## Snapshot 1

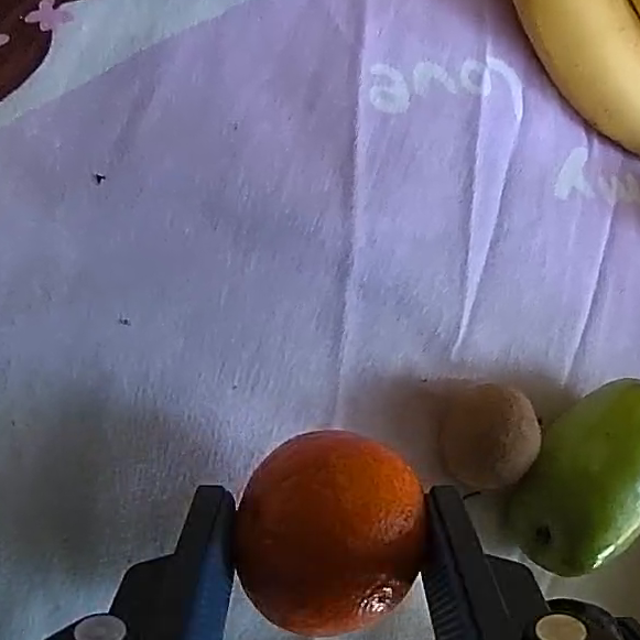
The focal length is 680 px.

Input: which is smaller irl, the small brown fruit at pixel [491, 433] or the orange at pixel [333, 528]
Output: The small brown fruit.
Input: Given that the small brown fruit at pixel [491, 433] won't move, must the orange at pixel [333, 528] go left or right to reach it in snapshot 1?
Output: Right.
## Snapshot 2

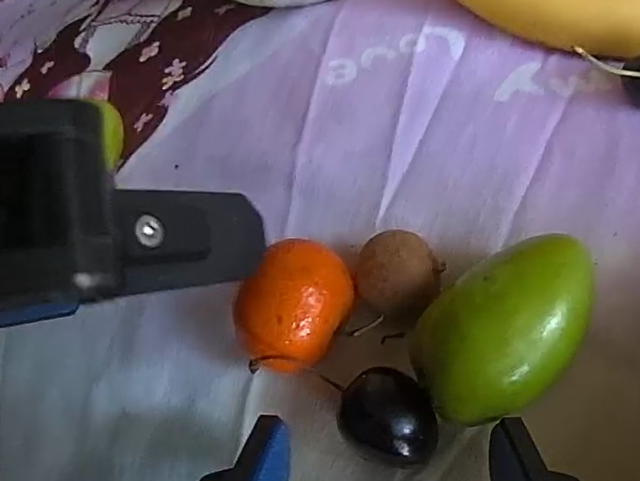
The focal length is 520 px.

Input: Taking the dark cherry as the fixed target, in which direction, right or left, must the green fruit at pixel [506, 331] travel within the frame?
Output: Left.
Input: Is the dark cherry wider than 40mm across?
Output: Nope.
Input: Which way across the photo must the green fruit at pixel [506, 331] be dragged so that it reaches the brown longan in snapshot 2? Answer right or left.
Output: Left.
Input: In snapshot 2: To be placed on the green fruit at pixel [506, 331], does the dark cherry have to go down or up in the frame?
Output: Up.
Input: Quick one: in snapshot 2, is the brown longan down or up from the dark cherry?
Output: Up.
